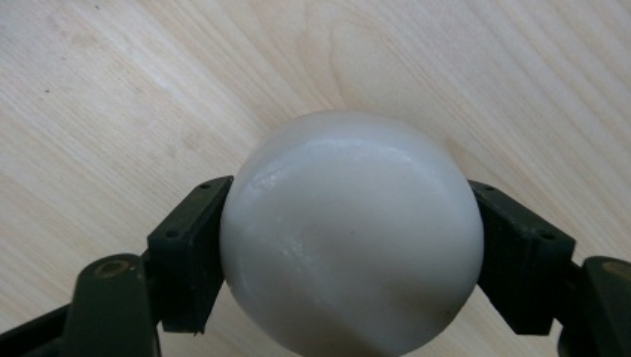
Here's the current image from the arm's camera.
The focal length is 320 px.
**What distance separates the point at column 466, row 91 from the camera? Measure in cm. Answer in JSON.**
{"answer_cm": 13.7}

**Seen from the camera, which is farther off, the point at column 192, row 72 or the point at column 195, row 235? Answer in JSON.**
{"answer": "point at column 192, row 72"}

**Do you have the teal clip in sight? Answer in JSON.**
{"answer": false}

**How far is the point at column 560, row 49 away from the white soap bar at column 350, row 229? Measure in cm. Answer in JSON.**
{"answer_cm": 13.0}

